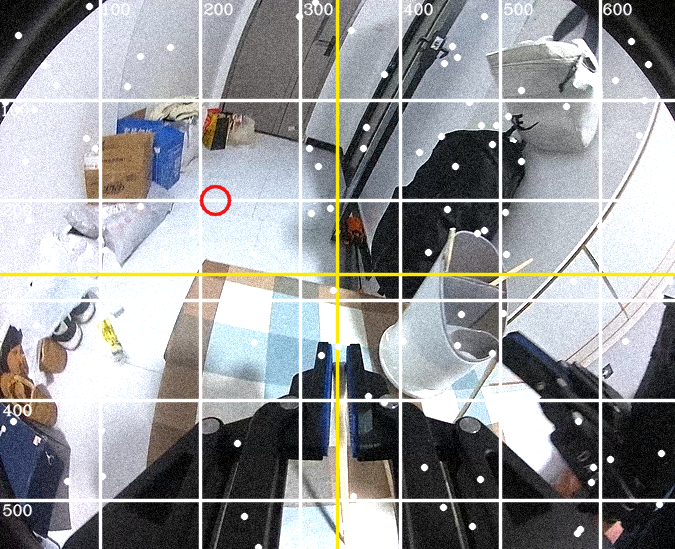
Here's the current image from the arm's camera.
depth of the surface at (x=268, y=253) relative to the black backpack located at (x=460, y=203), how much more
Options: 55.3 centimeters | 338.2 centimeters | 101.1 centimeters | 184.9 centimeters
55.3 centimeters
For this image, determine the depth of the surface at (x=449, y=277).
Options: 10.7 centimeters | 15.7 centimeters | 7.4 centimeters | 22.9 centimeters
22.9 centimeters
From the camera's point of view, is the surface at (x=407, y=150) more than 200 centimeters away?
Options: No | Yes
No
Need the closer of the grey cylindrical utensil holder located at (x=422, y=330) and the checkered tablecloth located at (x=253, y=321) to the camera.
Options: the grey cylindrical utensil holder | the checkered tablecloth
the grey cylindrical utensil holder
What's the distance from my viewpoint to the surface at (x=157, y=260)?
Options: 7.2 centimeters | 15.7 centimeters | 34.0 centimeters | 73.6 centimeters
73.6 centimeters
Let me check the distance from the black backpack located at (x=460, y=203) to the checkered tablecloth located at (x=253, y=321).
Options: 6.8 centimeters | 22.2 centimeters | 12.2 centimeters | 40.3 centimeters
40.3 centimeters
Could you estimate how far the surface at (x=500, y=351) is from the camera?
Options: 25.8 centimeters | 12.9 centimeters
12.9 centimeters
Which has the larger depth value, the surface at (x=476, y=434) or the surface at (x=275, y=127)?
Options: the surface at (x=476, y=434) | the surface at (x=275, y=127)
the surface at (x=275, y=127)
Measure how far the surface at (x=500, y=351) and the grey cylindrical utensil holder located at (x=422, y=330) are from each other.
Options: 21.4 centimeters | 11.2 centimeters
11.2 centimeters
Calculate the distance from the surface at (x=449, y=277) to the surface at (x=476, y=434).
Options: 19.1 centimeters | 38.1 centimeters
19.1 centimeters
